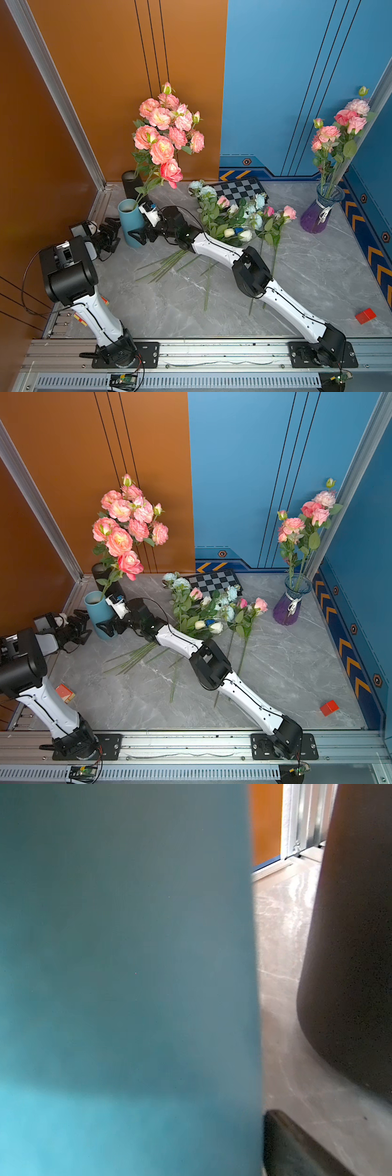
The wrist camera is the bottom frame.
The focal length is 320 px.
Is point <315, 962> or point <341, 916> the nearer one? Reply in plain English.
Point <341, 916> is nearer the lens.

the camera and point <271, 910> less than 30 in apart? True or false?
True.

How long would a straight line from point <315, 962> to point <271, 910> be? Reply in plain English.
Just about 5.5 in.

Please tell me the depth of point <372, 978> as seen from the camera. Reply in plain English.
Roughly 6.5 in from the viewpoint.

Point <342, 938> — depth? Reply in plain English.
About 6.6 in from the camera.

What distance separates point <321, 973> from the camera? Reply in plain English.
It's 7.4 in away.

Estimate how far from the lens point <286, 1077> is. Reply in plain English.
Close to 8.3 in.

